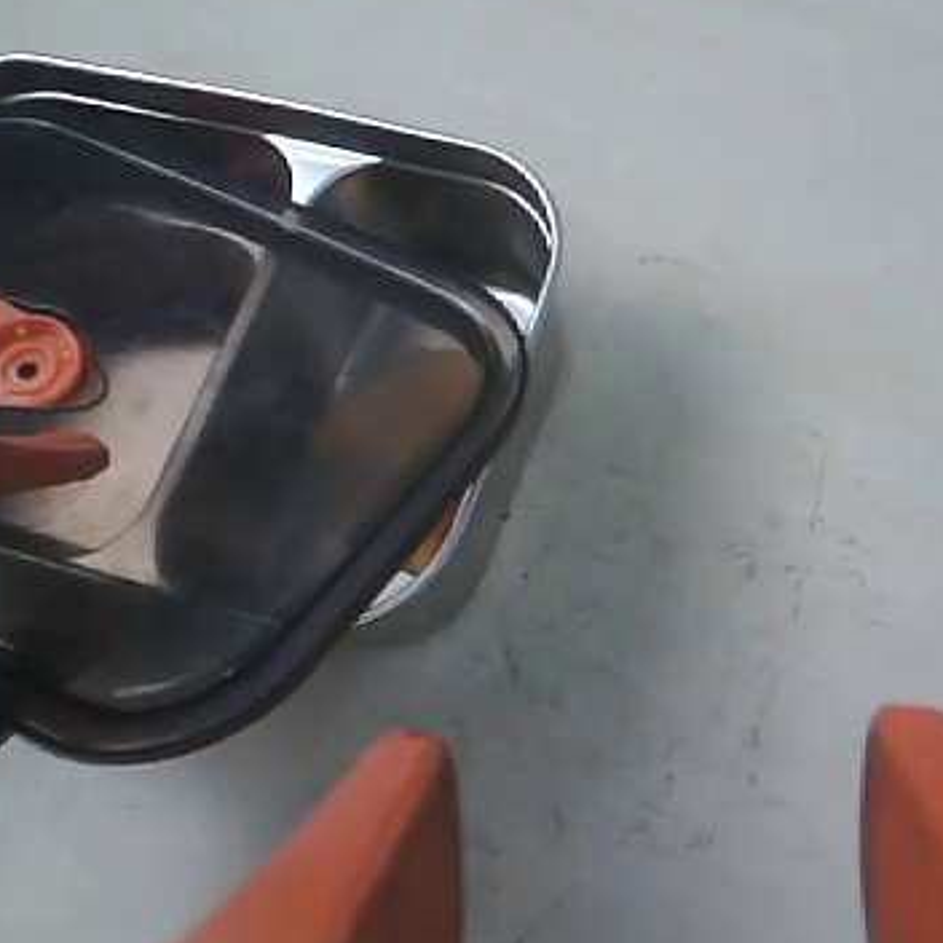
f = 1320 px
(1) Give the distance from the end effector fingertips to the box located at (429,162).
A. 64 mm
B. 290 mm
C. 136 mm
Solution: B. 290 mm
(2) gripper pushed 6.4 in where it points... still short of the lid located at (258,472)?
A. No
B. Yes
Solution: B. Yes
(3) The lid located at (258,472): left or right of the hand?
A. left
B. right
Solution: A. left
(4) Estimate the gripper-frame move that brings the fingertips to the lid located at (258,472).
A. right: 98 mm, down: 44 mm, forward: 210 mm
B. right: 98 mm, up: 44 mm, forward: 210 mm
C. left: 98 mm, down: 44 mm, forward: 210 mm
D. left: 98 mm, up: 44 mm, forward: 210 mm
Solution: C. left: 98 mm, down: 44 mm, forward: 210 mm
